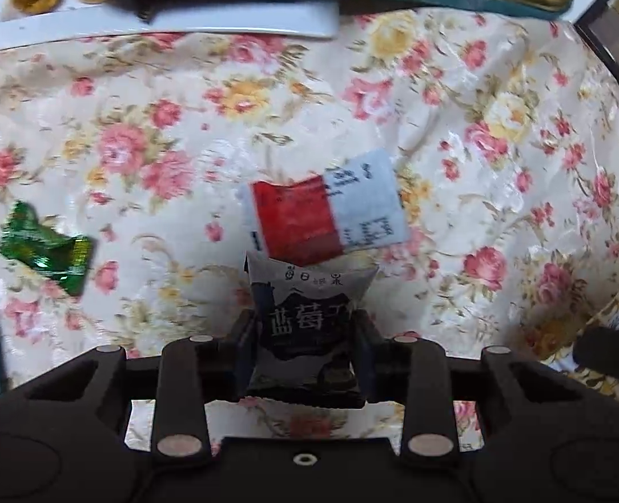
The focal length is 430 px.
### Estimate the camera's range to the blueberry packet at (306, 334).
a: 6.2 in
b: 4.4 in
a

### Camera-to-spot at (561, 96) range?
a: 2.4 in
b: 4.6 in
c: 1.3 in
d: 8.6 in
d

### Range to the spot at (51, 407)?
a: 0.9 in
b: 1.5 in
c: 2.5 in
c

